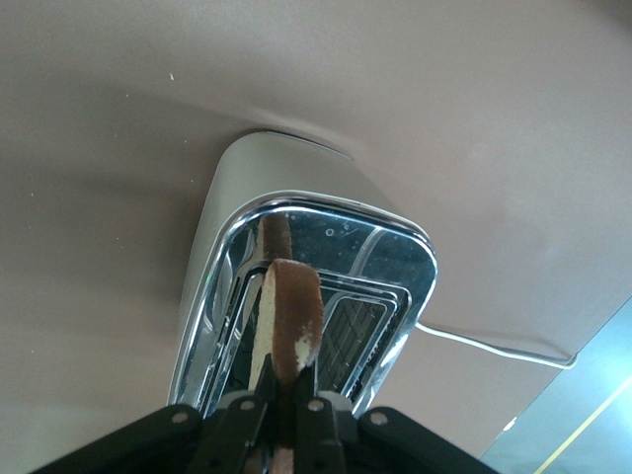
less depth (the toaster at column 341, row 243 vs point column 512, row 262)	the toaster at column 341, row 243
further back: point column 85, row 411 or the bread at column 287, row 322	point column 85, row 411
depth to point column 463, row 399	0.651 m
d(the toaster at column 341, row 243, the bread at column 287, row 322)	0.093 m
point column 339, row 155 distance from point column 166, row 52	0.179 m
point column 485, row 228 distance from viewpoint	0.486 m
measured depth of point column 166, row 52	0.319 m
